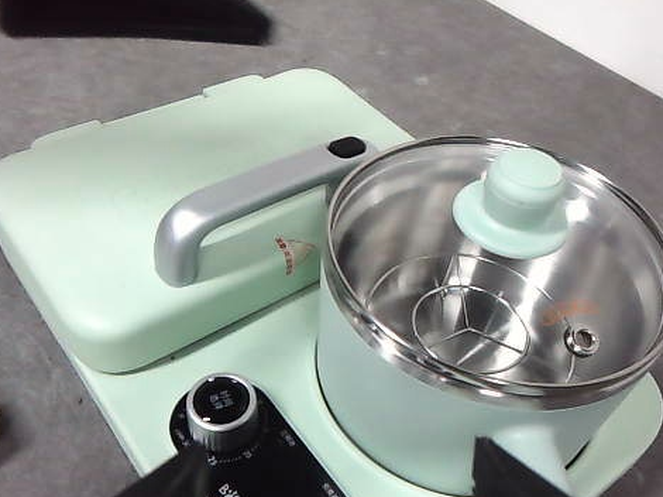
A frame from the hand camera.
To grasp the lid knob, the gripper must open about 44 mm.
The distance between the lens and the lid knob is 251 mm.
